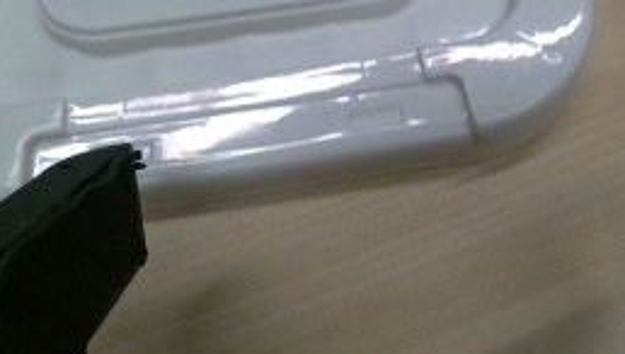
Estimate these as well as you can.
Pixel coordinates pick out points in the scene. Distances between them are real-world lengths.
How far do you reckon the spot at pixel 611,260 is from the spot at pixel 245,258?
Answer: Around 3.1 in, point to point.
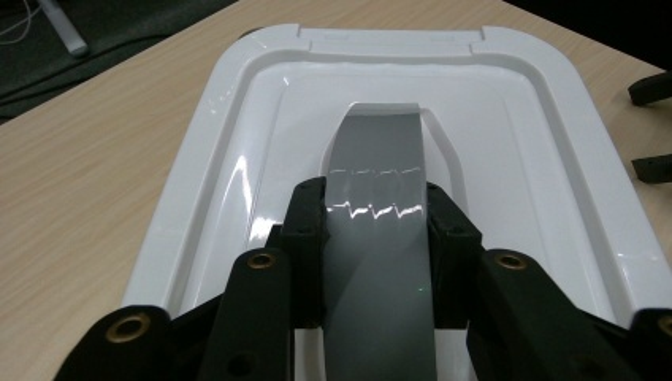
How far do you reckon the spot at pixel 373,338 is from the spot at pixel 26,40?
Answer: Around 80.4 in, point to point.
